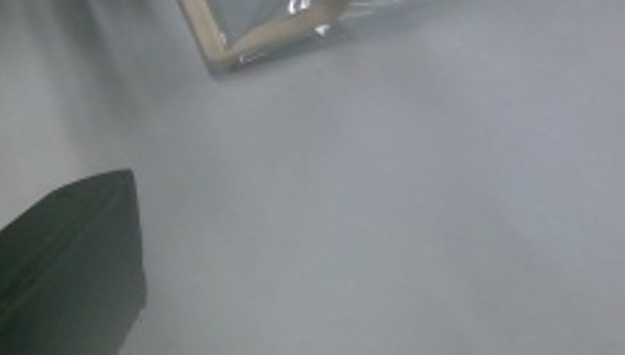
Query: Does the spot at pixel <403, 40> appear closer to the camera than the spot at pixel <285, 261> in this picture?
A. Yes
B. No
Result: B
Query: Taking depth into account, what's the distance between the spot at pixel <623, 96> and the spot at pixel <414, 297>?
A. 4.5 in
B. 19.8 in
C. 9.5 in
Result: A
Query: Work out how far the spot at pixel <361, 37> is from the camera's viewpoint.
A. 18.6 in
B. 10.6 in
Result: B
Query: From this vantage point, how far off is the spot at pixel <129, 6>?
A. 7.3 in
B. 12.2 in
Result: B
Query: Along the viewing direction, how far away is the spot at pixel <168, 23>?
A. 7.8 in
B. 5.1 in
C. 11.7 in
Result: C
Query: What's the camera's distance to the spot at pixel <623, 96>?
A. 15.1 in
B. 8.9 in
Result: B
